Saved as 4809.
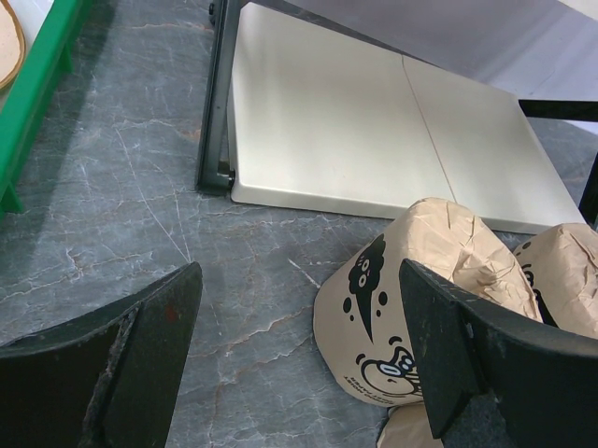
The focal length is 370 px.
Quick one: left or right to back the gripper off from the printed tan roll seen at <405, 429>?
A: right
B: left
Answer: B
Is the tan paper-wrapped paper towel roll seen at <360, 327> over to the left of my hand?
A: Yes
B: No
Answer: B
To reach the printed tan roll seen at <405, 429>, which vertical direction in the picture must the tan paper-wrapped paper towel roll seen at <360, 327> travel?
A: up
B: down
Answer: B
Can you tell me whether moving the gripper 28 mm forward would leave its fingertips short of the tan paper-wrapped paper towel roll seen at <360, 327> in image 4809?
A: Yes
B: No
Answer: B
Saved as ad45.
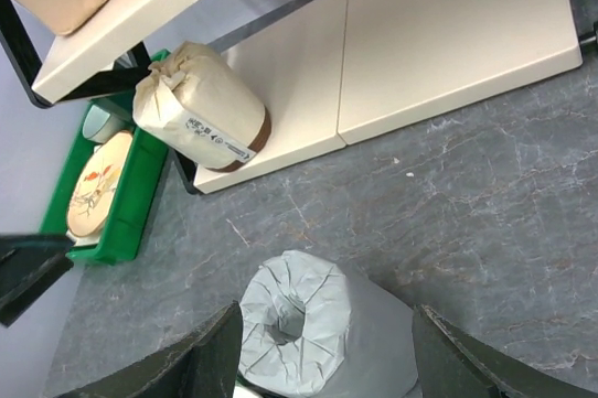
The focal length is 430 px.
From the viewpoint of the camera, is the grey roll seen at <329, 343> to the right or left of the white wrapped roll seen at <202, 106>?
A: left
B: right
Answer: B
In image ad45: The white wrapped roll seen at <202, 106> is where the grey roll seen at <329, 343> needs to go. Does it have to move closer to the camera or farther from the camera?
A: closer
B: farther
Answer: B
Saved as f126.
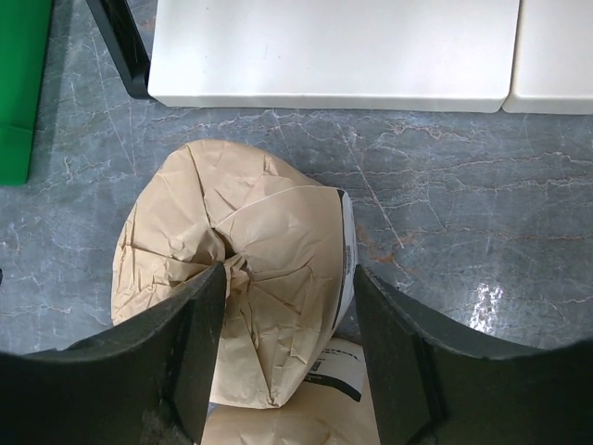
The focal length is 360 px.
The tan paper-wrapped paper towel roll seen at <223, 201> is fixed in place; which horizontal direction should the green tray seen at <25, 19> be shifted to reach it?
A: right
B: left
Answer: A
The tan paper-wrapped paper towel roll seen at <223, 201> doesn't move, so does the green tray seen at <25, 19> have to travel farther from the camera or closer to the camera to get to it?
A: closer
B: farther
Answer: A
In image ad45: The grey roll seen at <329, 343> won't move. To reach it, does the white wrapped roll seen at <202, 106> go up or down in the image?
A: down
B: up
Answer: A
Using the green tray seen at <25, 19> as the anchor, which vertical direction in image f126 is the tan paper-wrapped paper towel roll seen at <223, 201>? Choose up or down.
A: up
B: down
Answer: B
